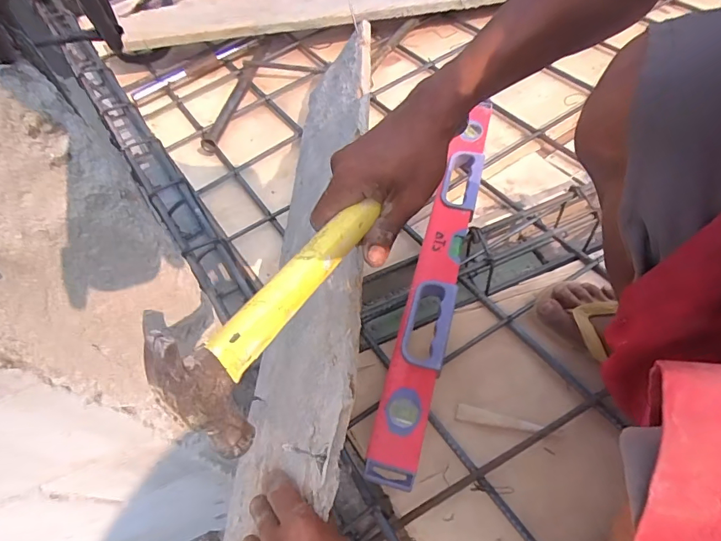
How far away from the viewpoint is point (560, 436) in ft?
1.692

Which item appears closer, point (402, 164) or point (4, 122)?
point (4, 122)

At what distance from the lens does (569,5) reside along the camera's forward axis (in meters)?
0.307

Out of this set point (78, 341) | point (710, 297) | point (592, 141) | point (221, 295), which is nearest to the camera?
point (710, 297)

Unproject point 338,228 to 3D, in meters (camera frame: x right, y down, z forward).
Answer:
(-0.015, -0.029, 0.302)

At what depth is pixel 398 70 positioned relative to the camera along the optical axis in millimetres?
930

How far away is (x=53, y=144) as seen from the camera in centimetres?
21.8

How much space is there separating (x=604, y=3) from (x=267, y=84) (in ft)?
2.646

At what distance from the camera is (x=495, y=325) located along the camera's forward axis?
0.586 meters

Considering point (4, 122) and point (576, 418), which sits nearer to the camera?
point (4, 122)

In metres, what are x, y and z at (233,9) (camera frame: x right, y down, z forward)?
(-0.286, -0.587, 0.989)

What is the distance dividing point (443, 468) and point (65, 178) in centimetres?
46.8

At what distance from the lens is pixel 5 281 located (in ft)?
0.816

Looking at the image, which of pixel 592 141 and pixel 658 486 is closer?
pixel 658 486

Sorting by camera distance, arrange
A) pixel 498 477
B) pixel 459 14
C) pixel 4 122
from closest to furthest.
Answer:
pixel 4 122, pixel 498 477, pixel 459 14

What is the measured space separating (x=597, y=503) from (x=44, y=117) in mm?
607

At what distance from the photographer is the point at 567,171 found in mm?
771

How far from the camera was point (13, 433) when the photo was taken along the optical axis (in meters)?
0.384

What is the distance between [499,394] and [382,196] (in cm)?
35.8

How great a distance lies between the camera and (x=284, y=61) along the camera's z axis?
3.199 ft

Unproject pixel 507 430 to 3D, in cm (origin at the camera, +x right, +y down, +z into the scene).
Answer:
(17.6, 19.2, 52.6)

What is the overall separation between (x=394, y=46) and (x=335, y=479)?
934 millimetres

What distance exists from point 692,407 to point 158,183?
96.8cm
